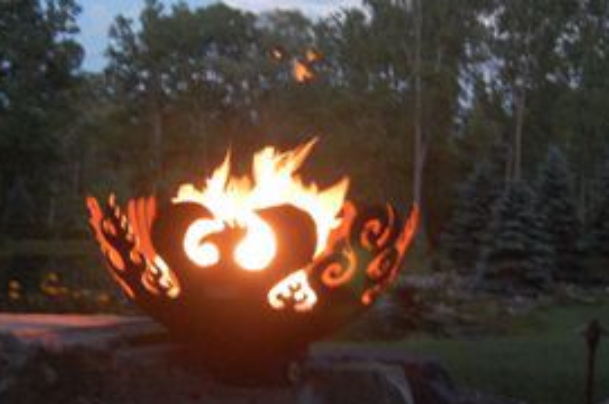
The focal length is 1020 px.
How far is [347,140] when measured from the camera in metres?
38.7

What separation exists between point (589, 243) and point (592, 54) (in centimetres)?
1621

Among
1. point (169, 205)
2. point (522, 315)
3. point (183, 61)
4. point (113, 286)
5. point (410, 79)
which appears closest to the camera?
point (169, 205)

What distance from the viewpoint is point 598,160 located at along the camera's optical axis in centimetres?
4443

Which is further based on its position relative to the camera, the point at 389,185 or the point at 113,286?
the point at 389,185

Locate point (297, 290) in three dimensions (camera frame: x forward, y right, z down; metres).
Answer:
(4.95, -0.03, 0.43)

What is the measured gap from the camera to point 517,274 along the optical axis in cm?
2424

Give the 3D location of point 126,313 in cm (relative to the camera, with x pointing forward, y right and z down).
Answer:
(1140, -199, 125)

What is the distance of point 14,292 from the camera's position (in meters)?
11.2

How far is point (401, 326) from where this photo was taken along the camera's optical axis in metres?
16.0

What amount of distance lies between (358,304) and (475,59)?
3774cm

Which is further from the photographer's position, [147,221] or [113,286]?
[113,286]

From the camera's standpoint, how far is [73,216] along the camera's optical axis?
69399mm

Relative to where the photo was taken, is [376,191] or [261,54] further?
[261,54]

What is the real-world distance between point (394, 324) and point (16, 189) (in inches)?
1775

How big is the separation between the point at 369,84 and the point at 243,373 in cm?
3478

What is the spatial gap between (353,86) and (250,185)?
35013 mm

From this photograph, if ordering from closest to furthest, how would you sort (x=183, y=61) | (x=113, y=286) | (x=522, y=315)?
(x=113, y=286)
(x=522, y=315)
(x=183, y=61)

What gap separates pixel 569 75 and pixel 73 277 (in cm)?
3299

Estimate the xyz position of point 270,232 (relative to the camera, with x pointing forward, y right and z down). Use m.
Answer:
(4.90, -0.16, 0.15)

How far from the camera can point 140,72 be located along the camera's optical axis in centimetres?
4909

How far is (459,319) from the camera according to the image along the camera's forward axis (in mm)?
16501

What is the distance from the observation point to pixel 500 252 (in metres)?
24.4
